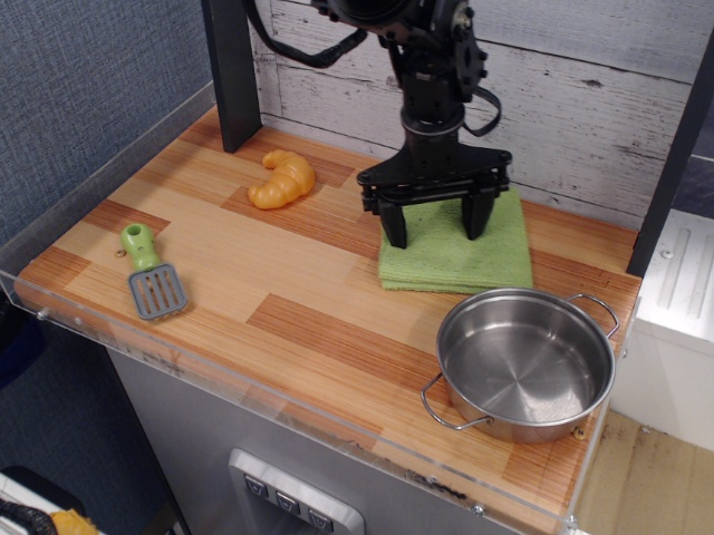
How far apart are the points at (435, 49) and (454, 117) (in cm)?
6.2
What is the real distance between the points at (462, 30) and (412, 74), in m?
0.04
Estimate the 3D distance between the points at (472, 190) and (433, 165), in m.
0.04
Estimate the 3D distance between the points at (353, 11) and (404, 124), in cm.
12.0
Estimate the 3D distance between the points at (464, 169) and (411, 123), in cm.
5.6
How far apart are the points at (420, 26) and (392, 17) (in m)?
0.04
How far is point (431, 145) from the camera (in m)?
0.42
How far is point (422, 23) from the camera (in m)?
0.33
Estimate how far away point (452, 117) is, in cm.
41.1
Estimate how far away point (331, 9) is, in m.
0.32
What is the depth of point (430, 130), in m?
0.41
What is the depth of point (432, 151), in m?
0.43
